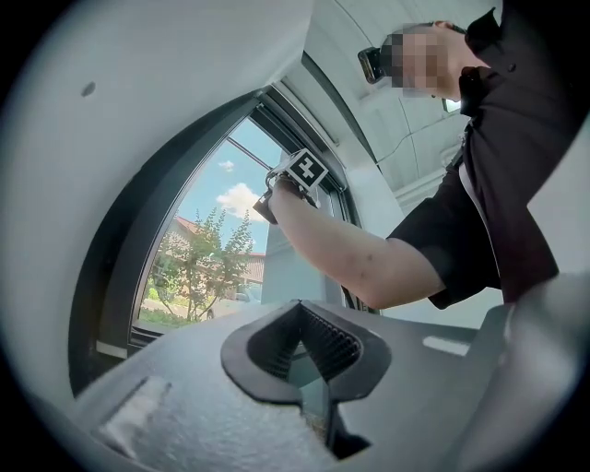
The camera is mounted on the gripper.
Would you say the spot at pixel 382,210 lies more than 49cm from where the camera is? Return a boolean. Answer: True
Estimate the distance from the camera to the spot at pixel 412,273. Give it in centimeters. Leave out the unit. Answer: 13.7
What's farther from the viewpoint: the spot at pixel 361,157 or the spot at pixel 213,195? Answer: spot at pixel 361,157
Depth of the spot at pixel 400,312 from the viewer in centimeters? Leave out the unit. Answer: 45.0
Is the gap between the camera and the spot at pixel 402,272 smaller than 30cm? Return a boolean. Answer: True
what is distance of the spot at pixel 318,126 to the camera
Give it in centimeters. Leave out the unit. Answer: 100.1
